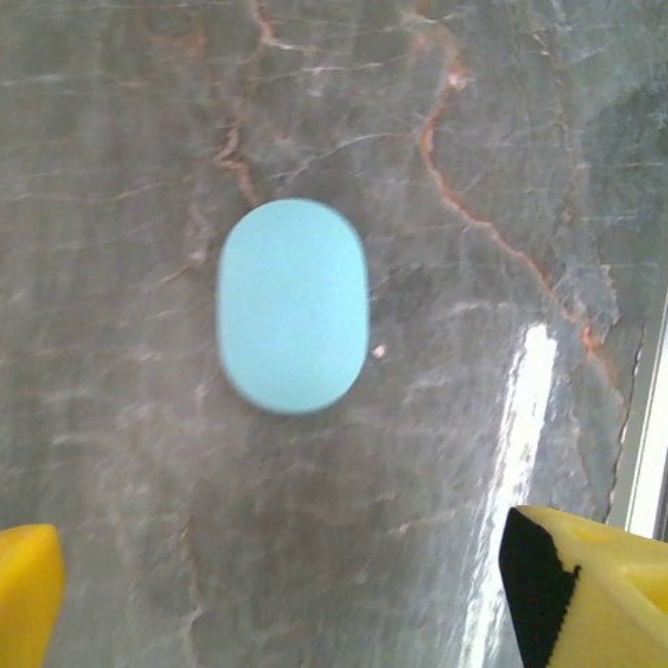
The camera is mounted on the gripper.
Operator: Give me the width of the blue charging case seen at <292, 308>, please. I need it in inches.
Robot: ~1.6 inches
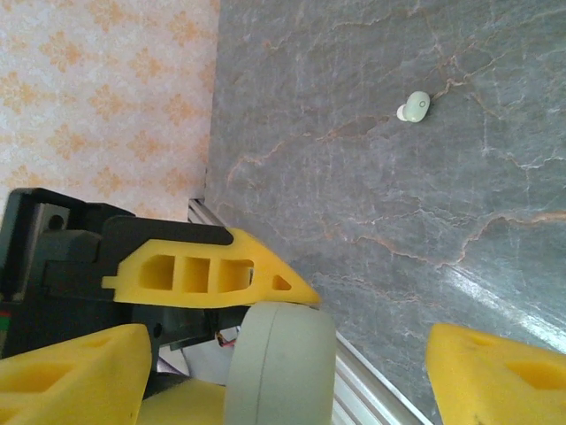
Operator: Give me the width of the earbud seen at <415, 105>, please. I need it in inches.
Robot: ~0.7 inches
